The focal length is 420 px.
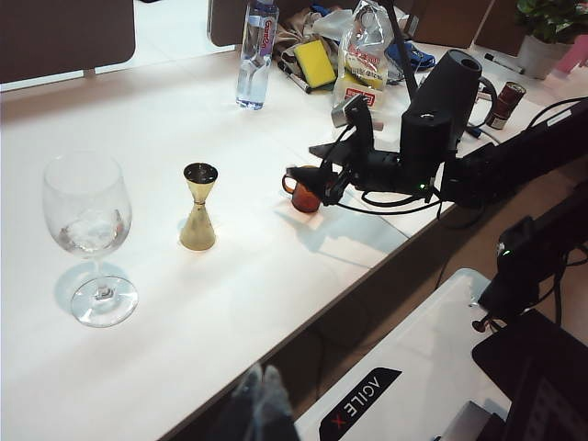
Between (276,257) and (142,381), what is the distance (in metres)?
0.246

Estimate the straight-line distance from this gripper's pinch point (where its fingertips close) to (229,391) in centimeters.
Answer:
42.4

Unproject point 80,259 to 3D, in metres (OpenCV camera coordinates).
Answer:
(-0.290, 0.050, 0.550)

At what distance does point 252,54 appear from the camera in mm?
835

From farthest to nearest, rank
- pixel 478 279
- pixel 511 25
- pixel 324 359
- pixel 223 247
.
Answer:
pixel 511 25 > pixel 324 359 > pixel 478 279 > pixel 223 247

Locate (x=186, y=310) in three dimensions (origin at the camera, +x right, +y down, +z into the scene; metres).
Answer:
(-0.145, 0.113, 0.529)

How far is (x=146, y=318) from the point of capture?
511mm

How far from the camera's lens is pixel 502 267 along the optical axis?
58.9 centimetres

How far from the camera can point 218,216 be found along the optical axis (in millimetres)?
659

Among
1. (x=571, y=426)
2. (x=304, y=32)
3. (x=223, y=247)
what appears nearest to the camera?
(x=571, y=426)

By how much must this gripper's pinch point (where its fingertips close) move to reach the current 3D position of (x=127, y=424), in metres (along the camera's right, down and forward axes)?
(-0.167, 0.168, 0.329)

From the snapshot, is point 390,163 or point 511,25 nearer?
point 390,163

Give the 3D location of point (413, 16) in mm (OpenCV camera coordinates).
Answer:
(367, -670, 1373)

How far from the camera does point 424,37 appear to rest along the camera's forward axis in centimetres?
141.5

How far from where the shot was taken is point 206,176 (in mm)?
532

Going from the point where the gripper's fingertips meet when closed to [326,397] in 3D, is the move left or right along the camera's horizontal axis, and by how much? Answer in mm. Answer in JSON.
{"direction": "right", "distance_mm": 39}

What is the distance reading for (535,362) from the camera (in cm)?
45.5

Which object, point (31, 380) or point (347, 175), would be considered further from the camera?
point (347, 175)

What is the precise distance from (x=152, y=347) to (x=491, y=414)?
0.364m

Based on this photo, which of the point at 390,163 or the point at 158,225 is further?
the point at 158,225

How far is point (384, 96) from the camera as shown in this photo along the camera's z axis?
3.235 feet

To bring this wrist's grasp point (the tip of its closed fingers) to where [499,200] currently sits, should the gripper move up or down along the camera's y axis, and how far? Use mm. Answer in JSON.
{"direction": "up", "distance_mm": 64}

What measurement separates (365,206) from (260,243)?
0.222 metres

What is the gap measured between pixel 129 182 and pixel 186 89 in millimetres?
334

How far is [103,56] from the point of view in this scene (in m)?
0.846

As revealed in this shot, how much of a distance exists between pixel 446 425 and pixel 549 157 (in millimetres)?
336

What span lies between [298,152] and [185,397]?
52.2 cm
